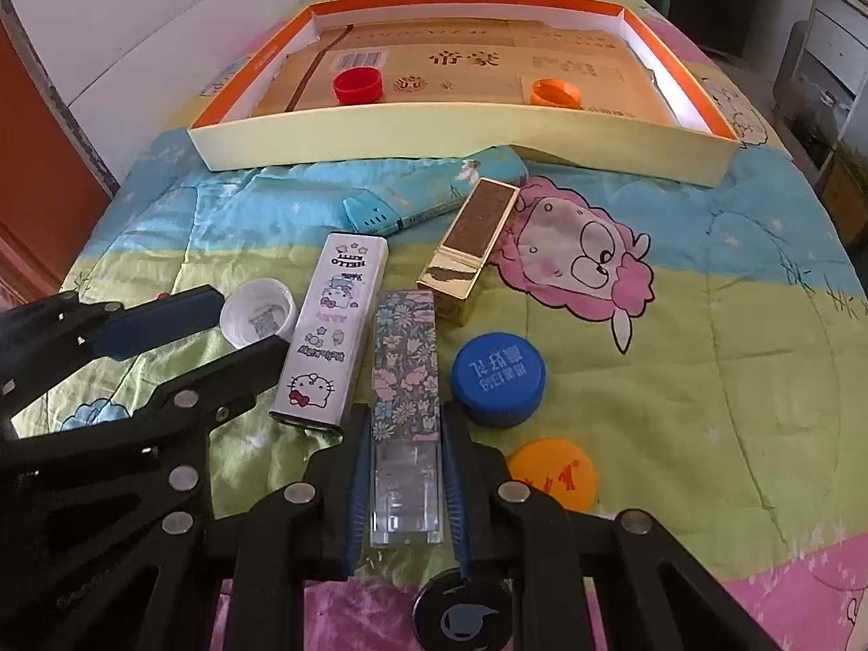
Query: Suppose the red cap near <357, 85> is to be moved into the blue bottle cap near <499, 371>'s column of the photo. Is the needed shift toward the left?
Result: no
Query: In a horizontally flipped copy of this photo, is the red cap near <357, 85> to the left or right of the orange cap near <554, 93>?
Result: right
Query: Suppose we store range-from-camera for the pale blue wrapped bottle near <433, 194> and the black round lid near <464, 621>. Which gets the minimum of the two ranges, the black round lid near <464, 621> or the pale blue wrapped bottle near <433, 194>?
Result: the black round lid
